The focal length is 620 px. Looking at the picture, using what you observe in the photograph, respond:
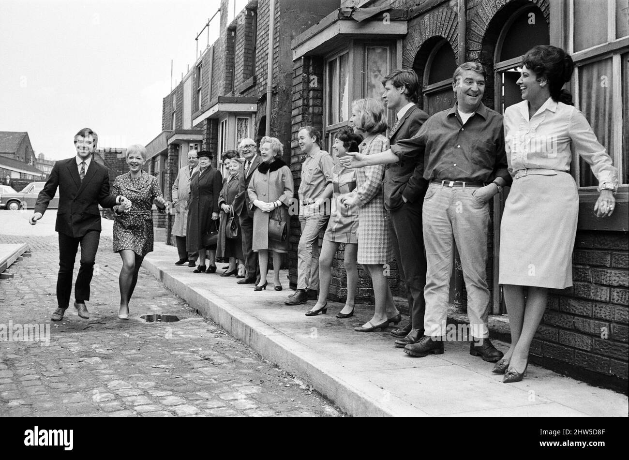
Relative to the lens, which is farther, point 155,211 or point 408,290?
point 155,211

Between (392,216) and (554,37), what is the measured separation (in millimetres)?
1743

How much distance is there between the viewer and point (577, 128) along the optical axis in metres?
3.71

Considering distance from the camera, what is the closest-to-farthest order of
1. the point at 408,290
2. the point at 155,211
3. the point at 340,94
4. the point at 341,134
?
1. the point at 408,290
2. the point at 341,134
3. the point at 340,94
4. the point at 155,211

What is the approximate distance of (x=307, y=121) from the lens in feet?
27.4

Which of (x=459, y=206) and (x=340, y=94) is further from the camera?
(x=340, y=94)

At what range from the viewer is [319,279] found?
7.10 meters

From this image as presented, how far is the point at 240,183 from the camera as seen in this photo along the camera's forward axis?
909 cm

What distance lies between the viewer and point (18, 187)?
59.5 metres

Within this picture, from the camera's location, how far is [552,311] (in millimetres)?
4121

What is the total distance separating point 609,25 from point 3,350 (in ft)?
17.5

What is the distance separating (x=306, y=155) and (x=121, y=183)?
2.40m

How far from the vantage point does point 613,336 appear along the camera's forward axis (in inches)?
144

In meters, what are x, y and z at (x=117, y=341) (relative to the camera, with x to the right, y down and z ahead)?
(-1.88, 1.06, 5.95)

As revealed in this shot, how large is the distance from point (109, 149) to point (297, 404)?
45.8m

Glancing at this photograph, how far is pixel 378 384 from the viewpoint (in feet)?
12.4

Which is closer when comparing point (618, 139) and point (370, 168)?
point (618, 139)

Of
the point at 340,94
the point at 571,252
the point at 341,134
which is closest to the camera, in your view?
the point at 571,252

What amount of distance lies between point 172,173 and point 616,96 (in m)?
18.1

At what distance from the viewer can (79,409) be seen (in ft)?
12.4

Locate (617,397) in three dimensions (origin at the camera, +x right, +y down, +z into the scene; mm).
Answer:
(1714, 948, 3533)

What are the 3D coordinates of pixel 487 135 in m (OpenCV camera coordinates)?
(1.19, -0.65, 4.29)
